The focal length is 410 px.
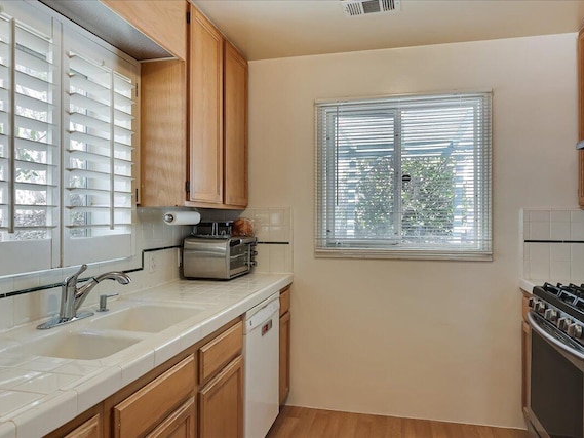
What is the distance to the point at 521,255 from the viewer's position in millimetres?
2534

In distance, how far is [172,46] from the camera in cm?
196

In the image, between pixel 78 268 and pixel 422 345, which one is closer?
pixel 78 268

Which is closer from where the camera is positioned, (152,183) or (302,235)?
(152,183)

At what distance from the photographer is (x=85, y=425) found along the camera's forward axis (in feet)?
3.20

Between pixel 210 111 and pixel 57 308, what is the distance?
1292mm

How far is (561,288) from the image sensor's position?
2083mm

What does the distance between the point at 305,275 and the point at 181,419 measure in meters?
1.53

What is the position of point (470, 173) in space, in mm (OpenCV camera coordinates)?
(1126, -285, 2597)

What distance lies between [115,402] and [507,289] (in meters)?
2.32

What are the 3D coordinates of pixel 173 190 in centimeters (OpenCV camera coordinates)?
(-60, -15, 209)

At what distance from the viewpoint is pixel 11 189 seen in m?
1.37

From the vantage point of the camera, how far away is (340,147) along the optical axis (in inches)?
110

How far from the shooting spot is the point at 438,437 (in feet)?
8.02

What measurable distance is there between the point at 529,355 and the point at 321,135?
5.99 ft

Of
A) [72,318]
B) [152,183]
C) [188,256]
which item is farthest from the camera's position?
[188,256]

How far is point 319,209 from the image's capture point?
2816 millimetres

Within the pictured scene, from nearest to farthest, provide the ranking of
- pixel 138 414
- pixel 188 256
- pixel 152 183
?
pixel 138 414
pixel 152 183
pixel 188 256

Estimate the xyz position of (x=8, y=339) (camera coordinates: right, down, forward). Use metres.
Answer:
(-0.93, 0.39, 1.35)

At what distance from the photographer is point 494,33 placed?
2.47 m

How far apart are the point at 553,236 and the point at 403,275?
915 mm

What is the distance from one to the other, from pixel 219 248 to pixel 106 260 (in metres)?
0.71

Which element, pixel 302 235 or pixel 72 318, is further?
pixel 302 235
